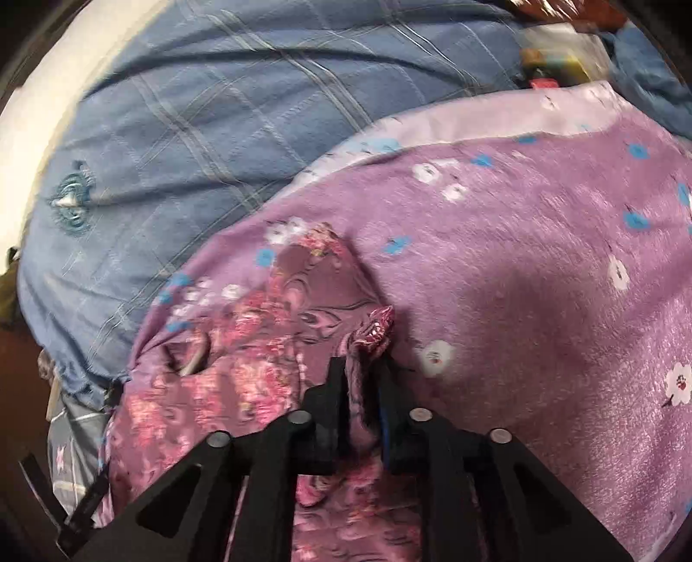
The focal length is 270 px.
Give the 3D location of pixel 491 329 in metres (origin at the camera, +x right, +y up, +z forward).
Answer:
(0.066, -0.016, 0.112)

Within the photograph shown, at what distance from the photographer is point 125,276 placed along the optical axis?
0.286m

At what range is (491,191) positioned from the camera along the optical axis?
0.503ft

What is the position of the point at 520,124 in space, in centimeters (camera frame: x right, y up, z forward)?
(15.3, 15.6, 16.7)

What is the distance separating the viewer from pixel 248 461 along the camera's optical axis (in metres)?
0.066

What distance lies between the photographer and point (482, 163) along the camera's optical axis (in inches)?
6.67

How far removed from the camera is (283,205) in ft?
0.794

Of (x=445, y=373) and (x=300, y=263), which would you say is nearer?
(x=445, y=373)

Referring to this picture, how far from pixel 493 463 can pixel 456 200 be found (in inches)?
6.46

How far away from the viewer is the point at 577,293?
8.8 centimetres

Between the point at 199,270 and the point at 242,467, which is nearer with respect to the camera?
the point at 242,467

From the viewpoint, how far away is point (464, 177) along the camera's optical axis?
173 millimetres

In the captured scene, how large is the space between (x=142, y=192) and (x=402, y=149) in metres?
0.305

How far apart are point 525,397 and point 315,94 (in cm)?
30.2

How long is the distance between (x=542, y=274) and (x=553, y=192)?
66mm

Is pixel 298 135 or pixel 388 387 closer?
pixel 388 387

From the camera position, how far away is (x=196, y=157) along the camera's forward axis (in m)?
0.232

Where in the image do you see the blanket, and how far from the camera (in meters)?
(540, 268), 0.106 meters
